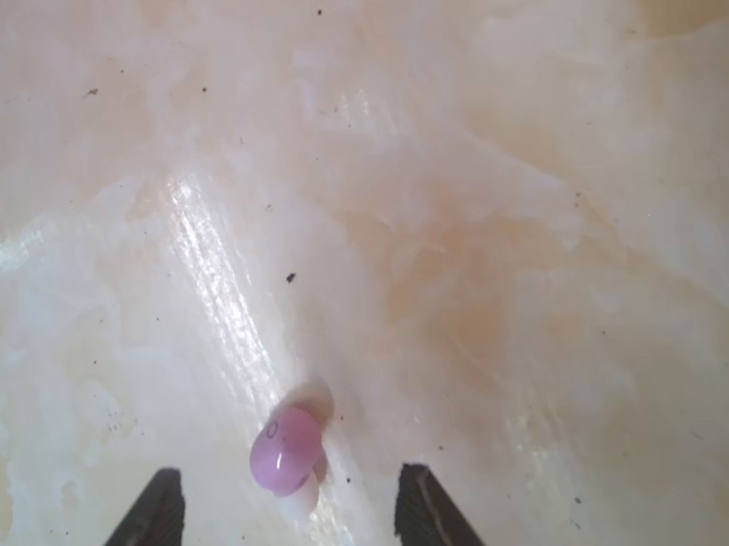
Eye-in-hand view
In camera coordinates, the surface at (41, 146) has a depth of 131 mm.
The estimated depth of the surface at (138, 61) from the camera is 125 mm.
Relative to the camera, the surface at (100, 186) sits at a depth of 132 mm.
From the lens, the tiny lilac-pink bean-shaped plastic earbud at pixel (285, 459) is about 126 mm away.
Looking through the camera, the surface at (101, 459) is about 147 mm away.
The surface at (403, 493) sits 99 mm from the camera.
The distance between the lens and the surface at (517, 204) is 124 mm.
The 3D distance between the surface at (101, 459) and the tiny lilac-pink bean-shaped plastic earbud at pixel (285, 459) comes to 67 mm.
